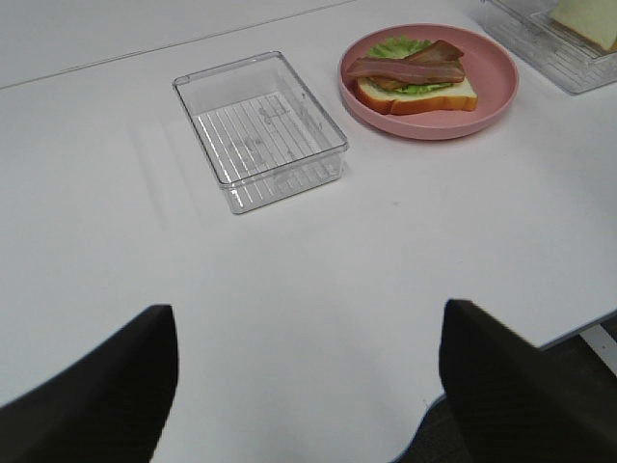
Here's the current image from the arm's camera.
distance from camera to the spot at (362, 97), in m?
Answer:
Approximately 0.56 m
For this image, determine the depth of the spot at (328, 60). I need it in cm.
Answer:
Approximately 64 cm
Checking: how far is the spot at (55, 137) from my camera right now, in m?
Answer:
Approximately 0.56 m
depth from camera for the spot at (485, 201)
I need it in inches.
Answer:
Approximately 19 in
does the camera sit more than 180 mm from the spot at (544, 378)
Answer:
Nope
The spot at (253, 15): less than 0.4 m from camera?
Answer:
Nope
